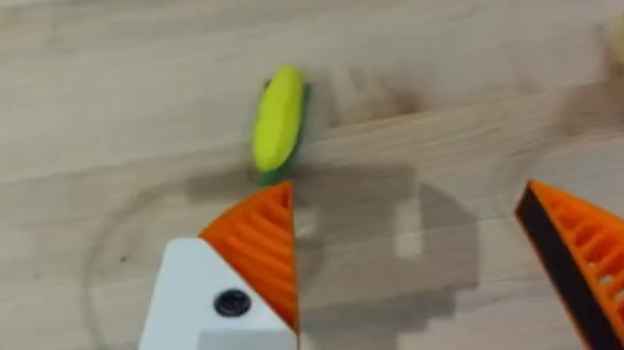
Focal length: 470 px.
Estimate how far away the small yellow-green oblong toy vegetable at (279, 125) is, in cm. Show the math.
Actual span ~ 3.7 cm
Edge pixels: (254, 120), (302, 130)
Apparent span = sqrt((302 - 254)**2 + (130 - 120)**2) = 49 px
Depth = focal length * actual span / apparent span = 470 * 3.7 / 49 = 35.5 cm
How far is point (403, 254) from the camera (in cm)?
36.7
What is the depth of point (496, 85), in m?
0.389
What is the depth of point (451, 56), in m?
0.392
